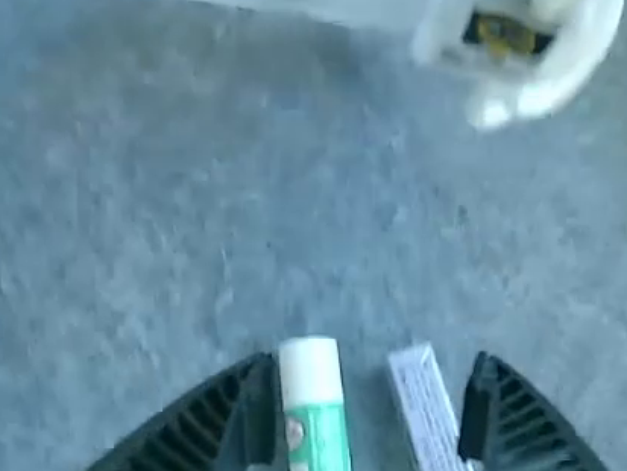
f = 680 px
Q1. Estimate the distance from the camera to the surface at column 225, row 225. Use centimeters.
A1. 26.0

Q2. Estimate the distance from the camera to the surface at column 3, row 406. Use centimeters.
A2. 23.7

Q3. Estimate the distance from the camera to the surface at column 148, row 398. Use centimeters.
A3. 23.6

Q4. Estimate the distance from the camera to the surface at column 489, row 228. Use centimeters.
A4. 25.6

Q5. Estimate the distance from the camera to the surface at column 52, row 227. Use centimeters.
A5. 26.1

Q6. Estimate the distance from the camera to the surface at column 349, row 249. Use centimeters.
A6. 25.4

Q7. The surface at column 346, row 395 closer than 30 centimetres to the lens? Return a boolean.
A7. True

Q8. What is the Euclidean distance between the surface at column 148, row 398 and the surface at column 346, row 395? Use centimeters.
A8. 6.8

